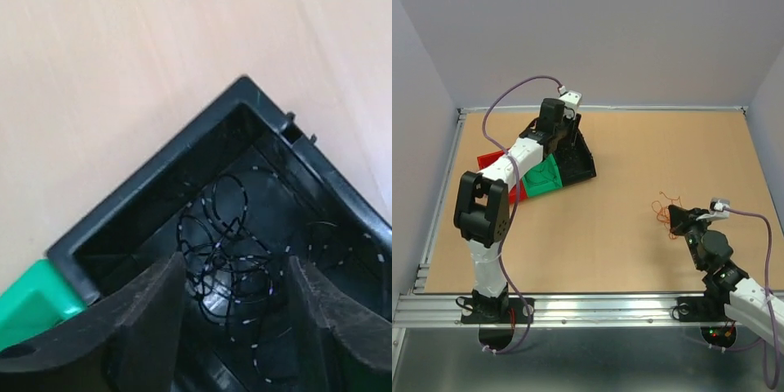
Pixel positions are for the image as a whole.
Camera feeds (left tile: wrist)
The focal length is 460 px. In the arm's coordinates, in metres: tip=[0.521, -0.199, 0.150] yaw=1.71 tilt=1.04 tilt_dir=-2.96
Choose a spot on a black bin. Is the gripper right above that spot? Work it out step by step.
Black bin: pixel (156, 179)
Where the gripper would land: (256, 271)
Offset right in the image: about -0.039 m
Offset up in the image: about 0.039 m
Image right, in the arm's axes = (cos(yaw), sin(yaw)) = (cos(1.71), sin(1.71)) = (-0.139, 0.990)
Image up, in the arm's axes = (-sin(yaw), cos(yaw)) = (-0.990, -0.139)
Move = offset right * image right + offset up * image up = -0.039 * (-0.139, 0.990) + 0.039 * (-0.990, -0.139) = (-0.033, -0.044) m
New position = tip + move = (0.521, -0.199) + (-0.033, -0.044) = (0.488, -0.243) m
Distance to move = sqrt((-0.033)^2 + (-0.044)^2) = 0.055 m
Lined up (within 0.02 m)? 0.055 >= 0.02, so no
